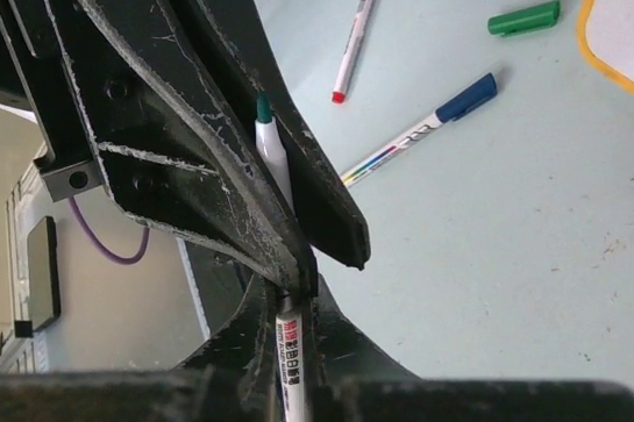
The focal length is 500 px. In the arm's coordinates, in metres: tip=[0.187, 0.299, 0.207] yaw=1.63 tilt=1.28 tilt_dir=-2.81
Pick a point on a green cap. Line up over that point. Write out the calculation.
Green cap: pixel (524, 20)
Where the gripper would land: (520, 324)
Error right in the image ≈ 0.030 m
Error up in the image ≈ 0.182 m
Image right, in the arm's axes = (cos(yaw), sin(yaw)) = (cos(1.63), sin(1.63)) = (-0.059, 0.998)
Image up, in the arm's axes = (-sin(yaw), cos(yaw)) = (-0.998, -0.059)
Move = error right × image right + error up × image up = 0.030 × (-0.059, 0.998) + 0.182 × (-0.998, -0.059) = (-0.183, 0.019) m
Target = tip + move = (0.187, 0.299) + (-0.183, 0.019) = (0.004, 0.318) m
Length of the move = √((-0.183)² + 0.019²) = 0.184 m
Already lined up (within 0.02 m)? 0.184 ≥ 0.02, so no
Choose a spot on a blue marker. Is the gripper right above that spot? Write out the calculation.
Blue marker: pixel (419, 129)
Where the gripper would land: (520, 324)
Error right in the image ≈ -0.048 m
Error up in the image ≈ 0.136 m
Image right, in the arm's axes = (cos(yaw), sin(yaw)) = (cos(1.63), sin(1.63)) = (-0.059, 0.998)
Image up, in the arm's axes = (-sin(yaw), cos(yaw)) = (-0.998, -0.059)
Move = error right × image right + error up × image up = -0.048 × (-0.059, 0.998) + 0.136 × (-0.998, -0.059) = (-0.133, -0.056) m
Target = tip + move = (0.187, 0.299) + (-0.133, -0.056) = (0.054, 0.243) m
Length of the move = √((-0.133)² + (-0.056)²) = 0.144 m
Lined up (within 0.02 m)? 0.144 ≥ 0.02, so no
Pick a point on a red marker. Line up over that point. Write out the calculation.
Red marker: pixel (360, 23)
Where the gripper would land: (520, 324)
Error right in the image ≈ -0.090 m
Error up in the image ≈ 0.242 m
Image right, in the arm's axes = (cos(yaw), sin(yaw)) = (cos(1.63), sin(1.63)) = (-0.059, 0.998)
Image up, in the arm's axes = (-sin(yaw), cos(yaw)) = (-0.998, -0.059)
Move = error right × image right + error up × image up = -0.090 × (-0.059, 0.998) + 0.242 × (-0.998, -0.059) = (-0.236, -0.104) m
Target = tip + move = (0.187, 0.299) + (-0.236, -0.104) = (-0.049, 0.195) m
Length of the move = √((-0.236)² + (-0.104)²) = 0.258 m
Already lined up (within 0.02 m)? 0.258 ≥ 0.02, so no
